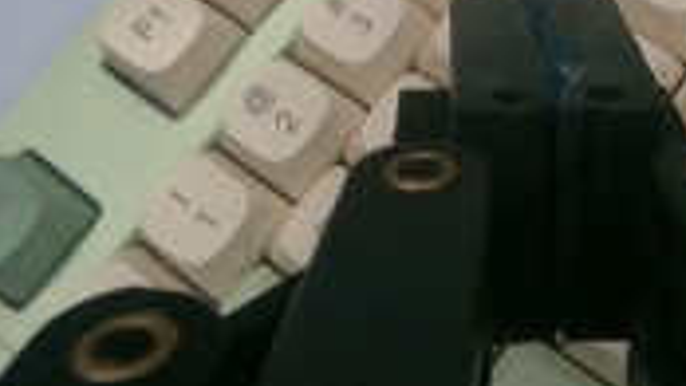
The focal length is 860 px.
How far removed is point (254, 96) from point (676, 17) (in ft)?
0.214

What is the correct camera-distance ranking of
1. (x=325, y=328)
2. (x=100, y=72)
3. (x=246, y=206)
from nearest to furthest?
(x=325, y=328)
(x=246, y=206)
(x=100, y=72)

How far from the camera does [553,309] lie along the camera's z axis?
0.297ft

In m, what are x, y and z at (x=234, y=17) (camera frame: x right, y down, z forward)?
(-0.018, -0.030, 0.147)

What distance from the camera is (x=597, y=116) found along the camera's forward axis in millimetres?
81

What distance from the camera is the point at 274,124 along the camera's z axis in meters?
0.133

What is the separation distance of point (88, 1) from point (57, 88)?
53mm

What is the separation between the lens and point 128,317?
0.230 feet

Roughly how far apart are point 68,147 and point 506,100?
0.290ft

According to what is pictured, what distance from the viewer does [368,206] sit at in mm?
76

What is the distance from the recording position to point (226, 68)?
5.73 inches

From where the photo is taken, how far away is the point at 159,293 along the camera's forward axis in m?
0.072

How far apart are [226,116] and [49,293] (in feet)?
0.128

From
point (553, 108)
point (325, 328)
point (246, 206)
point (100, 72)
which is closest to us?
point (325, 328)

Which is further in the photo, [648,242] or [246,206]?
[246,206]

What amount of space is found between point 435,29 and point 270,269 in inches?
1.78

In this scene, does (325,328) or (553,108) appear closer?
(325,328)

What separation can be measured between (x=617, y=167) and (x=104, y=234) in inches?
3.47

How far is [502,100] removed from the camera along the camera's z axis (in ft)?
0.286

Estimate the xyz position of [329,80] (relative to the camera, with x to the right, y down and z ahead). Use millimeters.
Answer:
(-2, -18, 137)

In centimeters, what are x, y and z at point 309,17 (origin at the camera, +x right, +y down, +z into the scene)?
(-0.5, -2.8, 13.5)

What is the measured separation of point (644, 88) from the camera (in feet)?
0.275

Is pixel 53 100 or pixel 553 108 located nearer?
pixel 553 108
